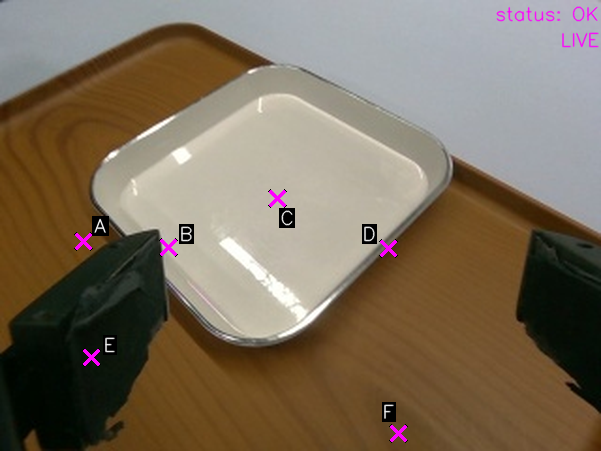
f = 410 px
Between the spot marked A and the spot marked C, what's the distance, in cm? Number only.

10.5

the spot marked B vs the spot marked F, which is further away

spot marked B

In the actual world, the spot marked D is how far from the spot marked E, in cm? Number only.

15.0

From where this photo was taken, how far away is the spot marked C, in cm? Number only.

22.1

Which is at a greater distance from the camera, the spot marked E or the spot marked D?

spot marked D

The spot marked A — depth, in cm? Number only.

21.7

